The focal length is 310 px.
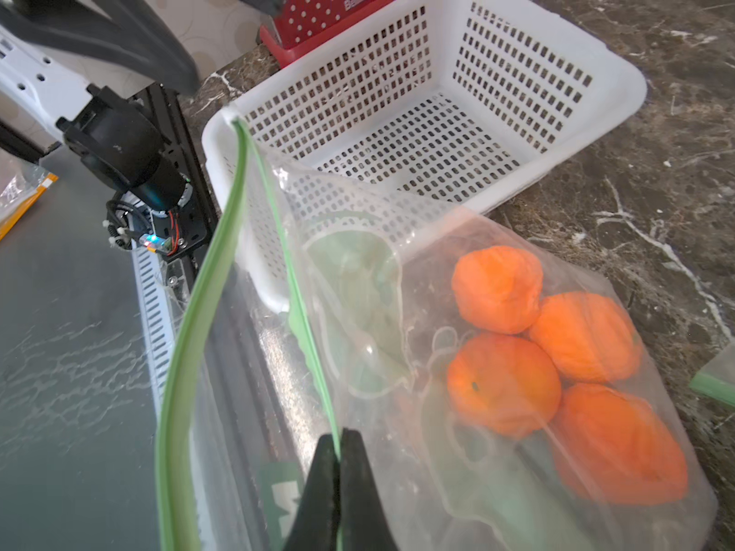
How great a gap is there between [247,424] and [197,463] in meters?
0.060

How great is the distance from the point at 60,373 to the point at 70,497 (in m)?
0.141

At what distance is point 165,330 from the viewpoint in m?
0.358

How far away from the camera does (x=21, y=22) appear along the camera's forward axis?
0.098m

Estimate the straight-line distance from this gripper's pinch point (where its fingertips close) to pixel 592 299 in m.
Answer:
0.243

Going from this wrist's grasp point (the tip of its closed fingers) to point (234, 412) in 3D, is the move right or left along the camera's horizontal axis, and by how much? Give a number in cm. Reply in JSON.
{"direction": "left", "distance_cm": 13.1}

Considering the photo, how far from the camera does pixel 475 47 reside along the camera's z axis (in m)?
0.372

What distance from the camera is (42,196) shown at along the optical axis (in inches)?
19.67

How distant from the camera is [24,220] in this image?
1.586 ft

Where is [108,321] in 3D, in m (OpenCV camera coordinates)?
(-0.342, 0.057, 0.376)

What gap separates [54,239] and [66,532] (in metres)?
0.394

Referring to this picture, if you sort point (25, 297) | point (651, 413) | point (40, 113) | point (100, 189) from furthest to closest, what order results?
point (100, 189), point (25, 297), point (40, 113), point (651, 413)

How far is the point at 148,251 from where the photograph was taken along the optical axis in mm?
411

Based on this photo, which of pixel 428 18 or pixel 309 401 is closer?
pixel 309 401

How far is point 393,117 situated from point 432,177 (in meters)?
0.110

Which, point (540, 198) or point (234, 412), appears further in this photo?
point (540, 198)

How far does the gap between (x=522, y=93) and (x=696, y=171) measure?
0.600 feet

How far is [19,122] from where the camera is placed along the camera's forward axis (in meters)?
0.496

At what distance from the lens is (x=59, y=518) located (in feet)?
0.963

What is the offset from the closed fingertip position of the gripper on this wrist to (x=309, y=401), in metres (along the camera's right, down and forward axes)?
(-0.051, 0.068, 0.211)

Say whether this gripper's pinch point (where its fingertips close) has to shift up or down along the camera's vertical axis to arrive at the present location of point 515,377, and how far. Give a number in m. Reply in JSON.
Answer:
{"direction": "down", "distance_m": 0.022}

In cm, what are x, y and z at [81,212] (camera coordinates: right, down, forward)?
(-47.1, -9.6, 46.4)

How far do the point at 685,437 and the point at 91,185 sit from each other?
790mm

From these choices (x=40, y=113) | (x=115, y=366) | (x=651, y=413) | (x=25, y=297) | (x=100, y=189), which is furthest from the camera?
(x=100, y=189)

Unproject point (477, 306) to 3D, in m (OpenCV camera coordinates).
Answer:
(0.088, 0.023, 0.259)

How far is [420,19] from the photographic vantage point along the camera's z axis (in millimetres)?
369

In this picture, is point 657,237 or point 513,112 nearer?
point 657,237
